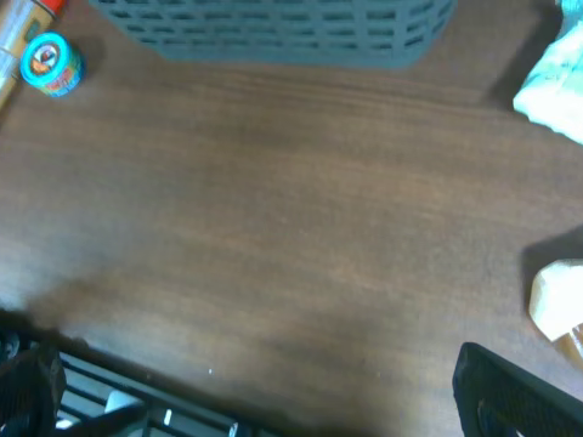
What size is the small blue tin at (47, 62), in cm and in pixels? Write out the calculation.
Actual size ≈ 8.5 cm
Endpoints: (29, 43), (73, 88)
Size in pixels = √((73 − 29)² + (88 − 43)²) = 63 px
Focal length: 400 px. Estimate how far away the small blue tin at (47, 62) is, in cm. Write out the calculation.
Depth = focal length × actual size ÷ size in pixels = 400 × 8.5 ÷ 63 = 54.0 cm
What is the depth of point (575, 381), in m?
0.30
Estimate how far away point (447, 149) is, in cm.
36.9
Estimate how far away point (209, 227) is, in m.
0.42
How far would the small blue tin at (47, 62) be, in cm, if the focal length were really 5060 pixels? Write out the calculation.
Depth = focal length × actual size ÷ size in pixels = 5060 × 8.5 ÷ 63 = 682.7 cm
